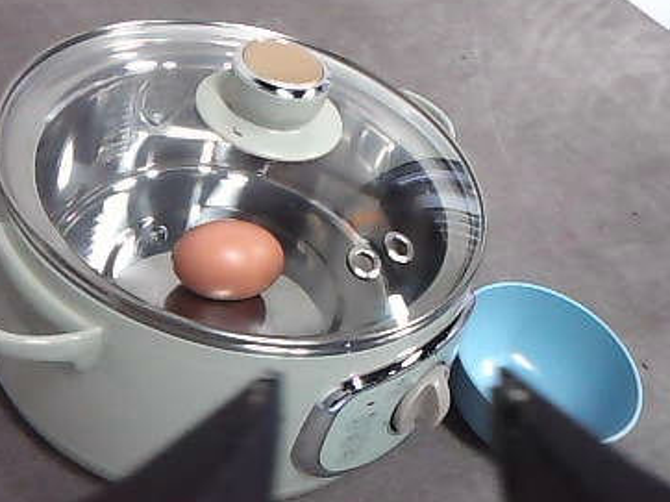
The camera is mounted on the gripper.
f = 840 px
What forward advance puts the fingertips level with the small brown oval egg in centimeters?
30.9cm.
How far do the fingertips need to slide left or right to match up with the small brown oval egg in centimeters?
8.7cm left.
